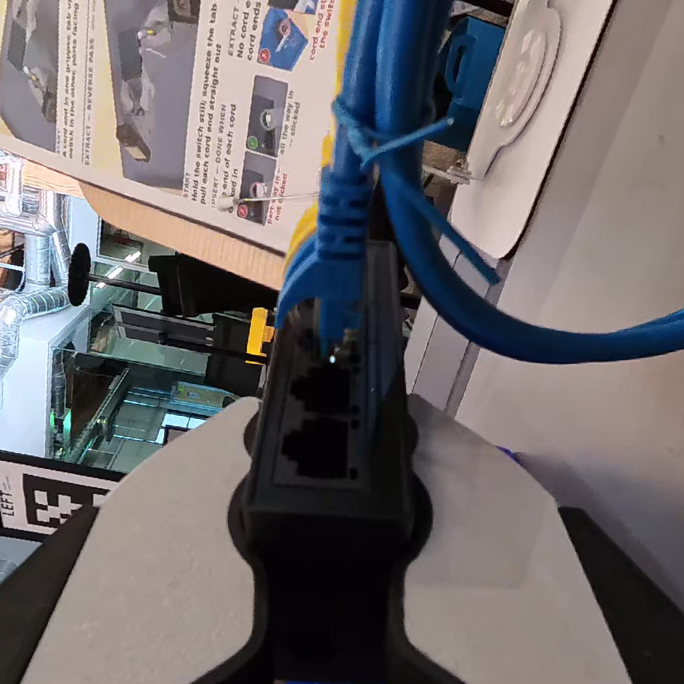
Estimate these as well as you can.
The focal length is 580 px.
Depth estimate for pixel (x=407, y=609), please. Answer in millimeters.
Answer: 70 mm, roughly.
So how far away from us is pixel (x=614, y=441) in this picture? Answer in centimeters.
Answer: I'd say 26.4 cm.
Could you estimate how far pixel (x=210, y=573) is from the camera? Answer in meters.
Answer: It's about 0.076 m away.
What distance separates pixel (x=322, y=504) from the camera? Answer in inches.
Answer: It's about 3.1 in away.
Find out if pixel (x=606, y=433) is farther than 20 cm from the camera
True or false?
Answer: True.
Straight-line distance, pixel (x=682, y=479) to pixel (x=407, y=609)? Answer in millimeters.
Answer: About 193 mm apart.
